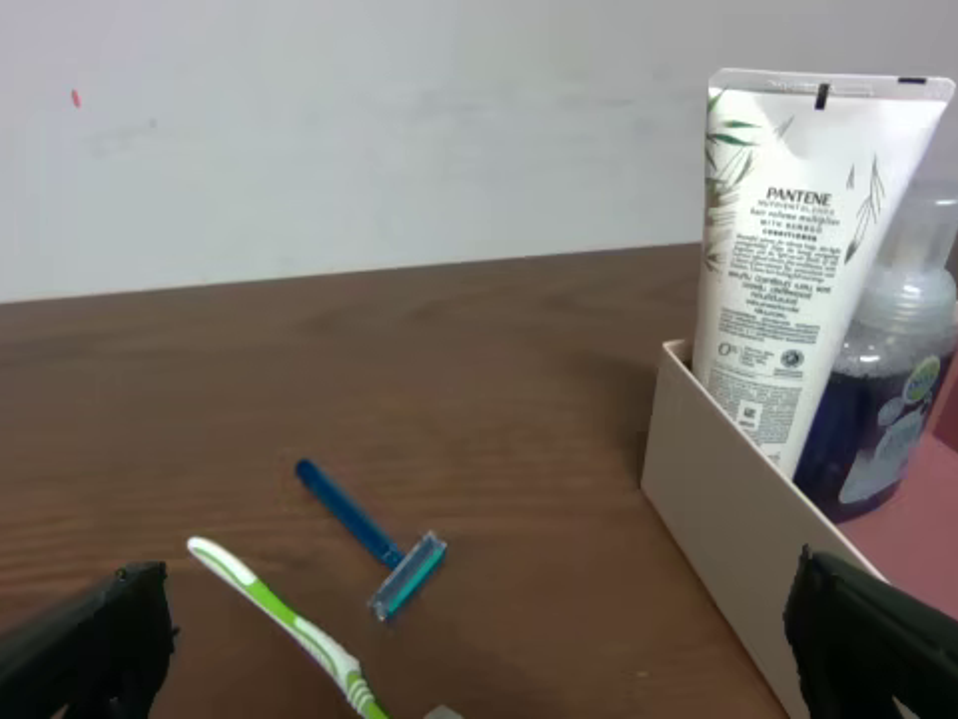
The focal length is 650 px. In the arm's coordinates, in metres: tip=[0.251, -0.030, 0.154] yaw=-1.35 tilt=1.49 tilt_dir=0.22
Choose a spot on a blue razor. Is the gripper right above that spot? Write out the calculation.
Blue razor: at (410, 568)
Spot straight below the gripper: below the image
Offset right in the image ≈ -0.027 m
Offset up in the image ≈ 0.144 m
Image right, in the arm's axes = (cos(yaw), sin(yaw)) = (cos(-1.35), sin(-1.35)) = (0.219, -0.976)
Image up, in the arm's axes = (-sin(yaw), cos(yaw)) = (0.976, 0.219)
Move = offset right · image right + offset up · image up = -0.027 · (0.219, -0.976) + 0.144 · (0.976, 0.219) = (0.135, 0.058) m
Goal = tip + move = (0.251, -0.030) + (0.135, 0.058) = (0.386, 0.028) m
Length of the move = √(0.135² + 0.058²) = 0.147 m
Lined up (within 0.02 m)? 0.147 ≥ 0.02, so no
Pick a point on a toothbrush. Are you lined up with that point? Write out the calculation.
Toothbrush: at (214, 558)
Spot straight below the gripper: below the image
Offset right in the image ≈ -0.121 m
Offset up in the image ≈ 0.150 m
Image right, in the arm's axes = (cos(yaw), sin(yaw)) = (cos(-1.35), sin(-1.35)) = (0.219, -0.976)
Image up, in the arm's axes = (-sin(yaw), cos(yaw)) = (0.976, 0.219)
Move = offset right · image right + offset up · image up = -0.121 · (0.219, -0.976) + 0.150 · (0.976, 0.219) = (0.120, 0.151) m
Goal = tip + move = (0.251, -0.030) + (0.120, 0.151) = (0.371, 0.121) m
Length of the move = √(0.120² + 0.151²) = 0.193 m
Lined up (within 0.02 m)? 0.193 ≥ 0.02, so no
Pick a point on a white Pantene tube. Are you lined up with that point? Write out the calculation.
White Pantene tube: at (817, 138)
Spot straight below the gripper: below the image
Offset right in the image ≈ 0.122 m
Offset up in the image ≈ 0.169 m
Image right, in the arm's axes = (cos(yaw), sin(yaw)) = (cos(-1.35), sin(-1.35)) = (0.219, -0.976)
Image up, in the arm's axes = (-sin(yaw), cos(yaw)) = (0.976, 0.219)
Move = offset right · image right + offset up · image up = 0.122 · (0.219, -0.976) + 0.169 · (0.976, 0.219) = (0.192, -0.082) m
Goal = tip + move = (0.251, -0.030) + (0.192, -0.082) = (0.443, -0.112) m
Length of the move = √(0.192² + (-0.082)²) = 0.209 m
Lined up (within 0.02 m)? 0.209 ≥ 0.02, so no
